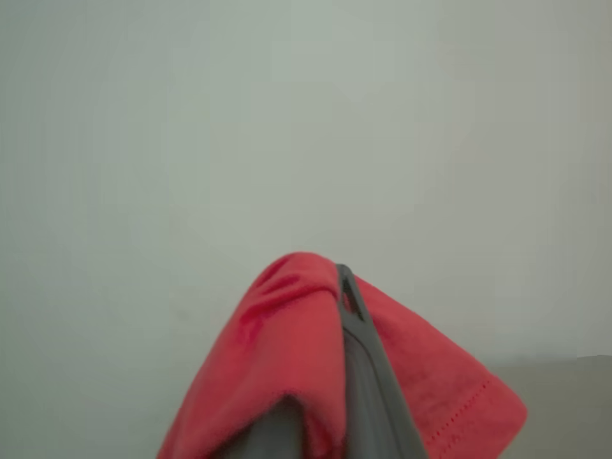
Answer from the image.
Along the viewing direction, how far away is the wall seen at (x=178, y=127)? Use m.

I'd say 0.521 m.

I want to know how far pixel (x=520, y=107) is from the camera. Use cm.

Its depth is about 60.1 cm.

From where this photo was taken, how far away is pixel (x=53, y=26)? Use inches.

Close to 18.5 in.

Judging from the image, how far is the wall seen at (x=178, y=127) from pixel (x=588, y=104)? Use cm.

The distance is about 82.7 cm.

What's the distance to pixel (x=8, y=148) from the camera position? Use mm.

I'd estimate 478 mm.

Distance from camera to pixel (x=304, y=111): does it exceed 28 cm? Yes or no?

yes

